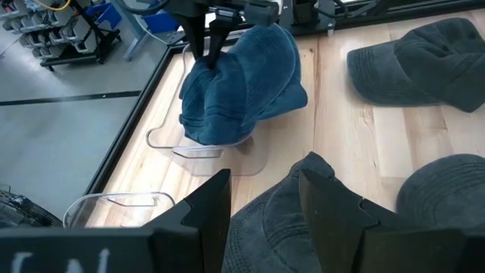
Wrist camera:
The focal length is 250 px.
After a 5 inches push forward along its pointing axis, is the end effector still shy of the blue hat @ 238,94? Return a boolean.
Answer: true
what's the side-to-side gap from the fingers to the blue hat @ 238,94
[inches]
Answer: 0.8 left
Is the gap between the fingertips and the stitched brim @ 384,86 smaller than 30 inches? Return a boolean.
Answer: true
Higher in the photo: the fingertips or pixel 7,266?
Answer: the fingertips
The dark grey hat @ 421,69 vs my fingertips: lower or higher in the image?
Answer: higher
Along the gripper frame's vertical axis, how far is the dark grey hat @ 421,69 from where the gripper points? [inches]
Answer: 1.1 up
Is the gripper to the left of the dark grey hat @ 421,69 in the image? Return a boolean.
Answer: true
